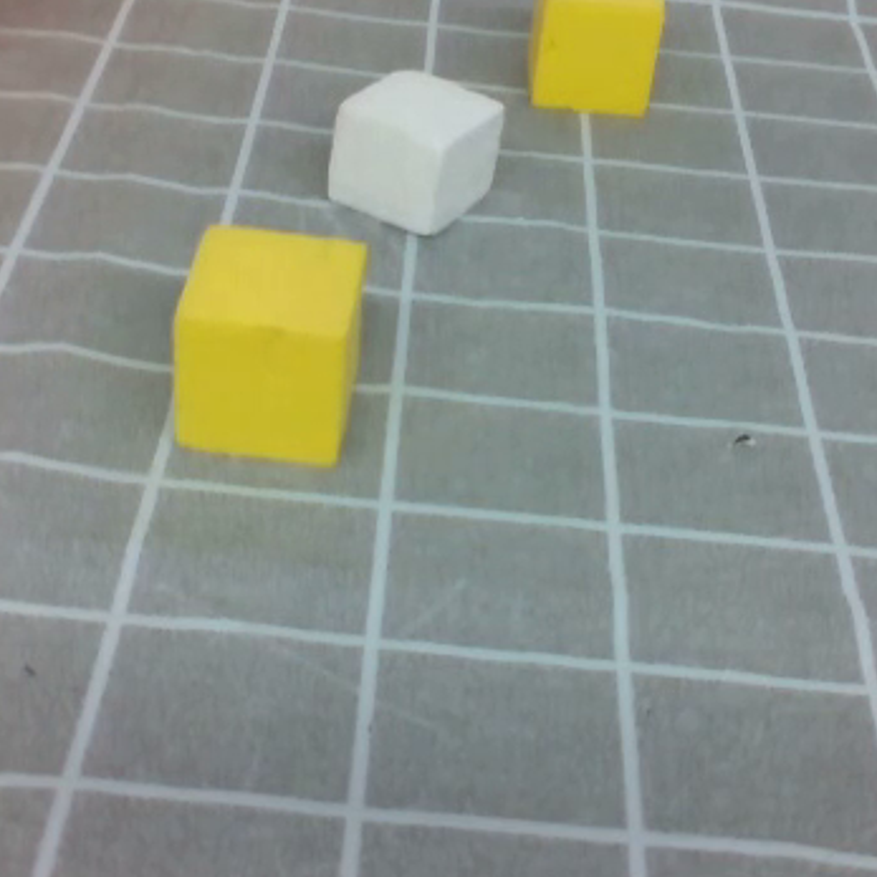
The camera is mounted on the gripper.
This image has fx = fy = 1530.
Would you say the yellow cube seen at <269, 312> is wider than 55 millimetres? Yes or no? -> no
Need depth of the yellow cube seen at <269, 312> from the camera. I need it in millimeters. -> about 315 millimetres
